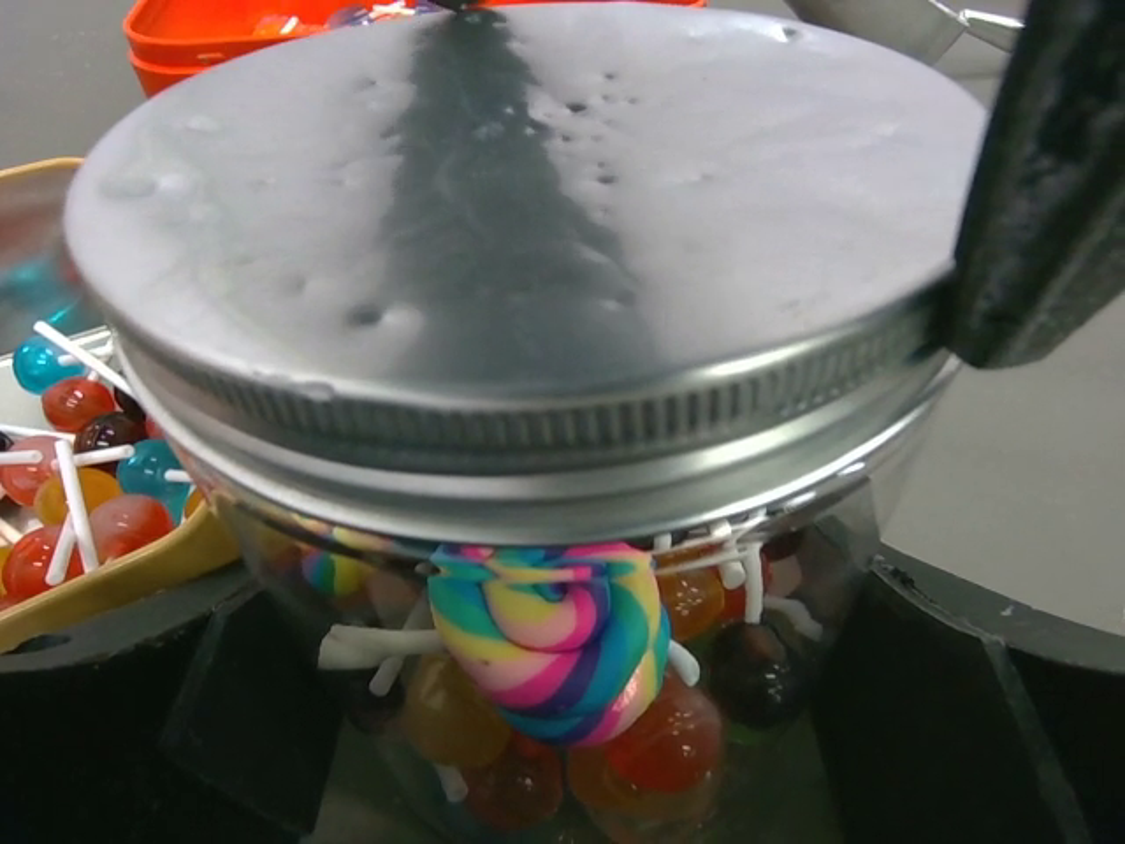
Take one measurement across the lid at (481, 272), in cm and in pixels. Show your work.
Real size ≈ 6.5 cm
Edge pixels: (83, 272), (941, 272)
Size in pixels = 941 − 83 = 858 px
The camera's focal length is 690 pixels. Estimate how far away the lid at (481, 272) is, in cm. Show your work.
Depth = focal length × real size / size in pixels = 690 × 6.5 / 858 = 5.2 cm
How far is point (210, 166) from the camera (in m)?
0.063
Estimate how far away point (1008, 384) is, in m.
0.184
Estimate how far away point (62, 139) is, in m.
0.272
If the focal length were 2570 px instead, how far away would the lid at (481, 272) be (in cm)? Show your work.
Depth = focal length × real size / size in pixels = 2570 × 6.5 / 858 = 19.5 cm
